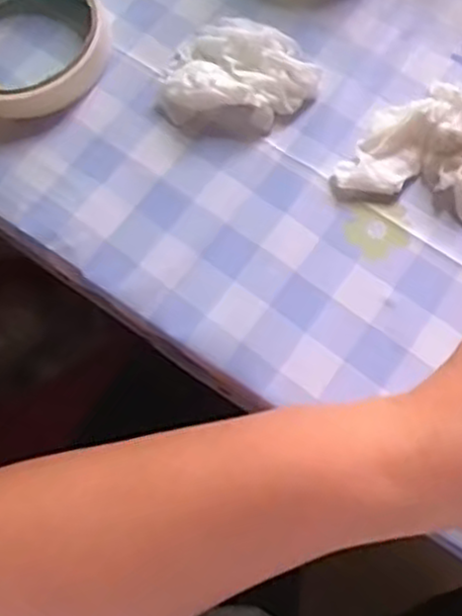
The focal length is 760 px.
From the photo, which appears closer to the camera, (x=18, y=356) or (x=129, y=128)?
(x=129, y=128)

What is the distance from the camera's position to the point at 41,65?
1.384ft

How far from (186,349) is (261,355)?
0.114 ft

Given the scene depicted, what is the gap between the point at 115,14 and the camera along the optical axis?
418 millimetres

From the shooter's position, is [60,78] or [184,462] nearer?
[184,462]

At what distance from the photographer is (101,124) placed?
40.0 centimetres

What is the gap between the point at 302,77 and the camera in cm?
37.4

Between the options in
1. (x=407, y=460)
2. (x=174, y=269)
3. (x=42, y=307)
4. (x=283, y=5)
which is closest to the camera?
(x=407, y=460)

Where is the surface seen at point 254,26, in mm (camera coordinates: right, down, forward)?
(11, -148, 383)

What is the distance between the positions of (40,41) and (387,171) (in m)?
0.21

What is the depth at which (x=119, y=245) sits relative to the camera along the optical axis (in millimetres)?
380

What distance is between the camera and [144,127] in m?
0.39

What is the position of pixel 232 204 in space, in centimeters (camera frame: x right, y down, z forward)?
(0.1, -5.2, 37.6)

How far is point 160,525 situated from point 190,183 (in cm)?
16.2

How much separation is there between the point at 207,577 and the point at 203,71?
0.23 m

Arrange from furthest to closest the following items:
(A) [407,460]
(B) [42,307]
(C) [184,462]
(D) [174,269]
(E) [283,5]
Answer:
(B) [42,307] → (E) [283,5] → (D) [174,269] → (C) [184,462] → (A) [407,460]

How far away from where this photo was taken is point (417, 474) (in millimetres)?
282

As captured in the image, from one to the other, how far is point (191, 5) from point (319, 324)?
19.7cm

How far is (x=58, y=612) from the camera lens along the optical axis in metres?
0.31

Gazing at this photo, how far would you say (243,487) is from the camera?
0.984 ft

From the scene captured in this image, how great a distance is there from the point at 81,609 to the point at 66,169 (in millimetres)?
199

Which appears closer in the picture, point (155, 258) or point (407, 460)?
point (407, 460)

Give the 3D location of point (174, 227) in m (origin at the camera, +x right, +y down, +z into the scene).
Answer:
(-0.027, -0.040, 0.378)
